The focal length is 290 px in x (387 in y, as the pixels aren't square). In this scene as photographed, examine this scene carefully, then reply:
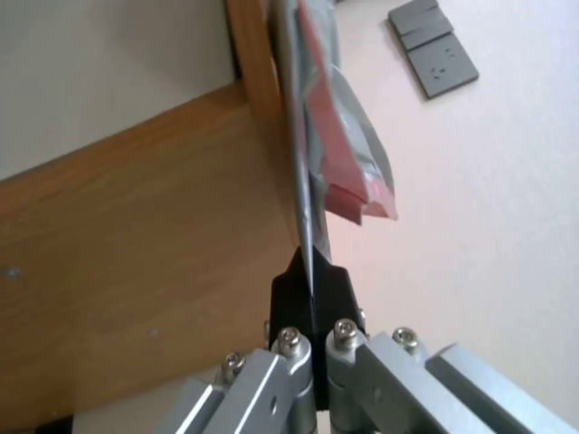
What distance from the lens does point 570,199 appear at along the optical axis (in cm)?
38.3

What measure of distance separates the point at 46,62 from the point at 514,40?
2.052 feet

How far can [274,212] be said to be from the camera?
164mm

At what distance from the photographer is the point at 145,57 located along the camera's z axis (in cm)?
12.2

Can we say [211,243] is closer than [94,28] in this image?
No

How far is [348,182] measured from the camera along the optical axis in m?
0.12

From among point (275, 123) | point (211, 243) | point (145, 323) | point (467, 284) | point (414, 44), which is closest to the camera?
point (275, 123)

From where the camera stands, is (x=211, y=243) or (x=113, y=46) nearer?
(x=113, y=46)

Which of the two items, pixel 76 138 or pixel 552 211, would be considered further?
pixel 552 211

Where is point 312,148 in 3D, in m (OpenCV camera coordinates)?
(0.009, -0.020, 0.113)

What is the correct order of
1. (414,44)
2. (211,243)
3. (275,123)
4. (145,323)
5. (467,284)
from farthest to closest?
(414,44) → (467,284) → (145,323) → (211,243) → (275,123)

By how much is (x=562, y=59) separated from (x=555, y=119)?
0.09 meters

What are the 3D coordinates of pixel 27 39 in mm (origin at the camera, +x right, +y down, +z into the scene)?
(-126, -65, 139)

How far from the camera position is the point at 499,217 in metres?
0.39

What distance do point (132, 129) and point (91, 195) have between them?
3.3 centimetres

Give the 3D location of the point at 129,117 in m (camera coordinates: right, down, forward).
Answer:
(-0.063, -0.030, 0.115)

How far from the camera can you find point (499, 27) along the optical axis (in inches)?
19.56

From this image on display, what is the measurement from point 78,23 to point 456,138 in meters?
0.47

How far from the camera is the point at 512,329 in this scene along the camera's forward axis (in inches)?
13.56

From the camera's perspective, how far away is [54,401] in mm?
333

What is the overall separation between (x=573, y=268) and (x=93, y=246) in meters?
0.50

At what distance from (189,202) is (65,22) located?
87 mm

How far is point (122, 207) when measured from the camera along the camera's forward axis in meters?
0.14
